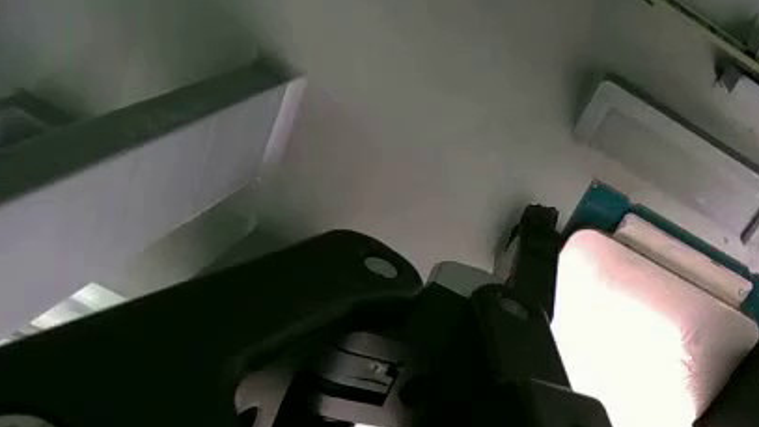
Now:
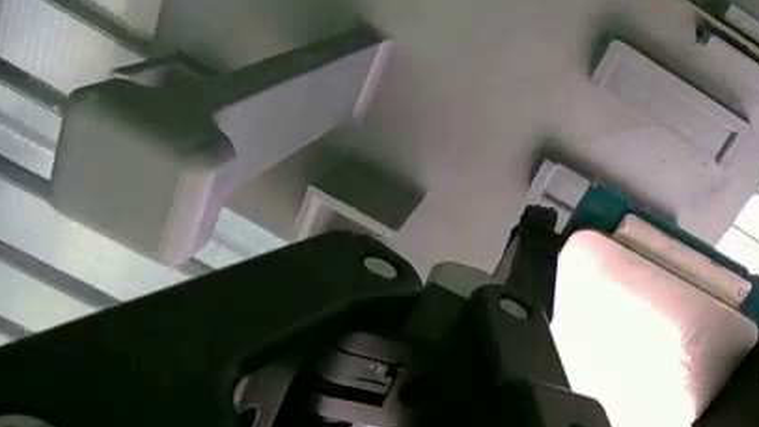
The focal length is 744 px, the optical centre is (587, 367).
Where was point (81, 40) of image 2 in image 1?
out of view
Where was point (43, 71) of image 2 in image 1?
out of view
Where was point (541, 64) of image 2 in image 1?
[506, 110]
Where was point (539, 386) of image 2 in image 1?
on the gripper
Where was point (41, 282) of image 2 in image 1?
out of view
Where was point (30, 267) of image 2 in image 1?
out of view
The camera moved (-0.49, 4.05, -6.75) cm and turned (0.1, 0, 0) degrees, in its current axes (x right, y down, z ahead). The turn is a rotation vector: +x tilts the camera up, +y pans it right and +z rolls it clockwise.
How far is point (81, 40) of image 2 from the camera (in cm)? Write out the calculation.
Same point in image 1: out of view, so can't triangulate
Depth by eye: about 27.3 cm
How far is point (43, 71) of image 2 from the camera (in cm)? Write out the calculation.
Same point in image 1: out of view, so can't triangulate
Depth by eye: about 28.0 cm
